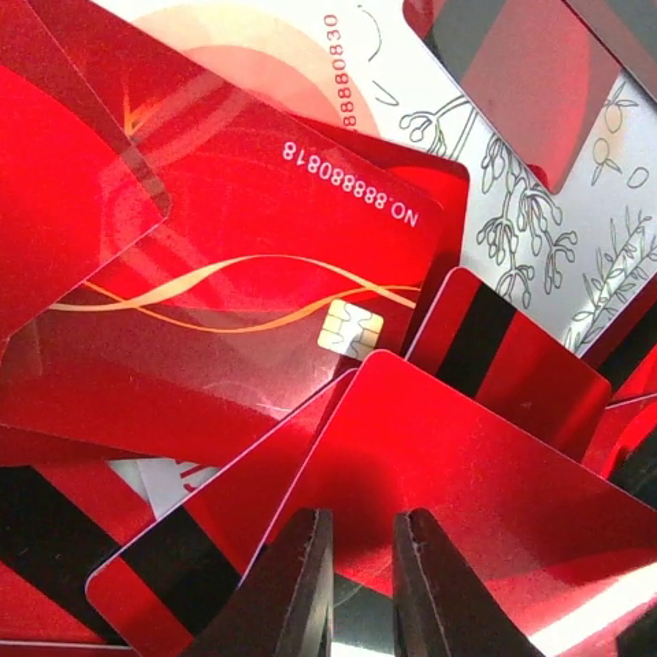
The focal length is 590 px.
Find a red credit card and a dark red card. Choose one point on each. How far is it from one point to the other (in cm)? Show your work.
Red credit card: at (240, 308), depth ≈ 8.9 cm
Dark red card: at (533, 69), depth ≈ 12.1 cm
Difference in the image plane ≈ 7.4 cm
Depth difference = 12.1 − 8.9 = 3.2 cm
Distance = √(difference in the image plane² + depth difference²) = √(7.4² + 3.2²) = 8.1 cm
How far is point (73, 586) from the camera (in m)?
0.081
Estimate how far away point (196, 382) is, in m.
0.087
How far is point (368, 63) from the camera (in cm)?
10.0
